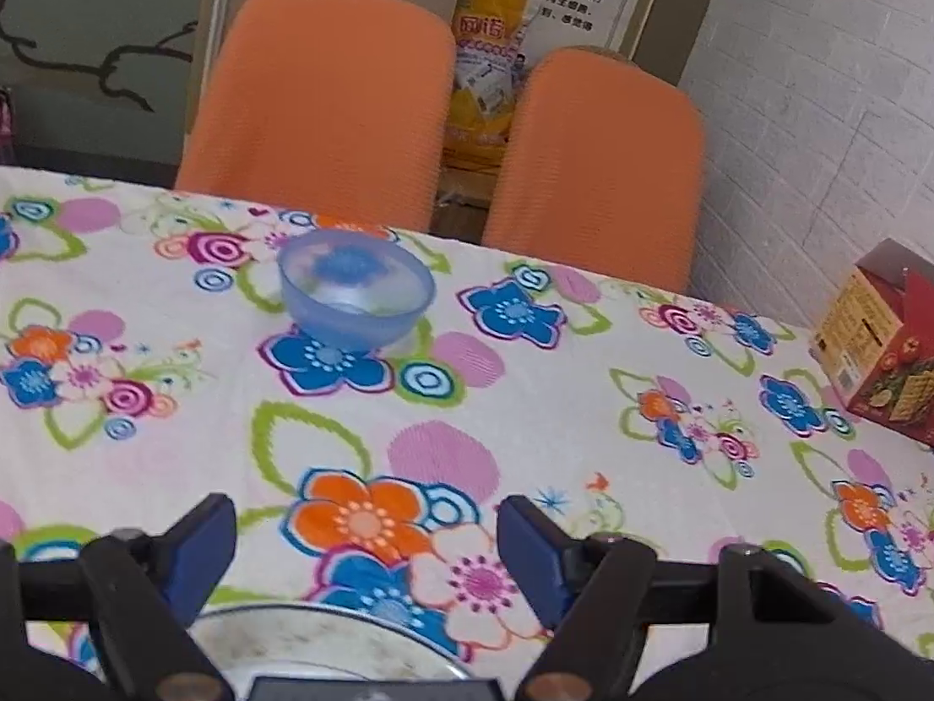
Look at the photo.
(1) How wide should I open the fingers to get around the blue bowl at (355, 290)? Roughly is fine.
Solution: Around 10 cm
(2) Need the closer of the white plate at (247, 640) and the red cracker box at (909, 346) to the camera.
Solution: The white plate
(3) What's the range from the camera to the blue bowl at (355, 290)? Roughly is fine.
Solution: Around 44 cm
(4) What distance is there between the red cracker box at (909, 346) and the blue bowl at (355, 290)? Roughly is fine.
Solution: Around 54 cm
